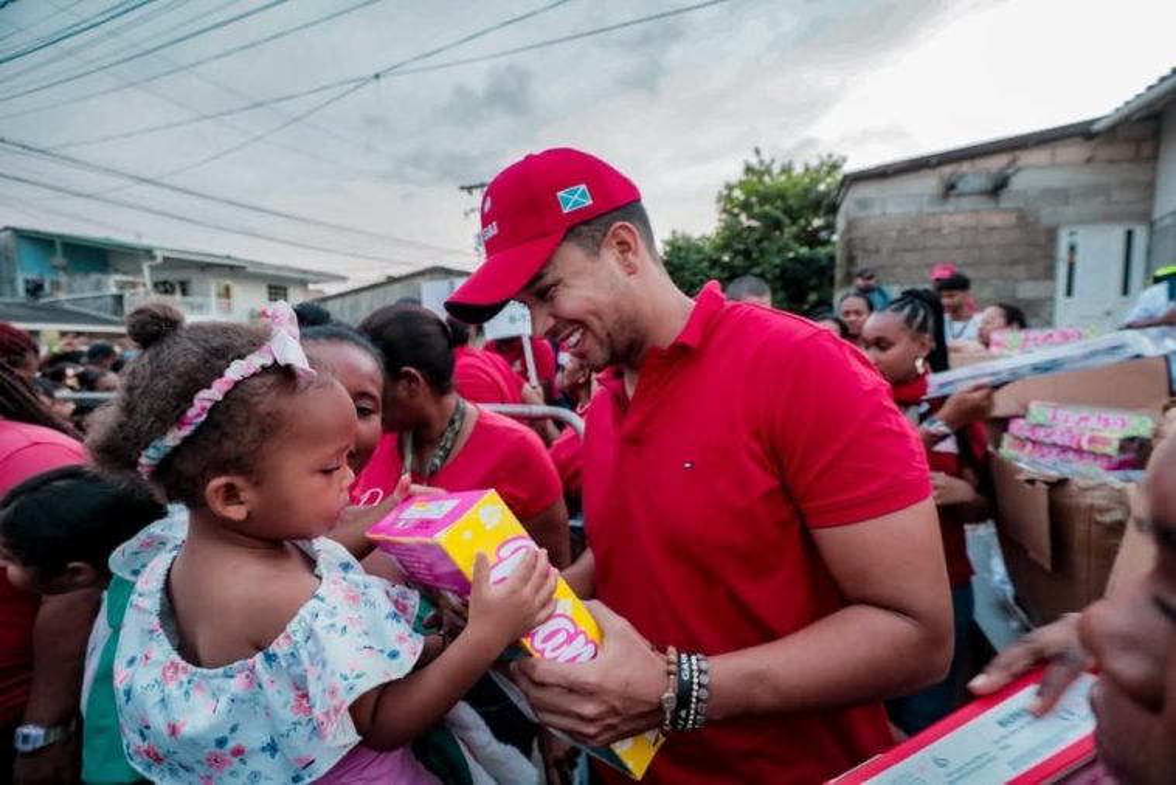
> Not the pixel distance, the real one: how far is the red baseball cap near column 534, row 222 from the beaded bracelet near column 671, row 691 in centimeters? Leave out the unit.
45.4
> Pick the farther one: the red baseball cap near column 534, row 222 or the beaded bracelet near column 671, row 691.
red baseball cap
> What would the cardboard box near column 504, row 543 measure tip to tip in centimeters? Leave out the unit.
29.2
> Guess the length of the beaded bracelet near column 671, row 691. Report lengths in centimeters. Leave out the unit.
7.1
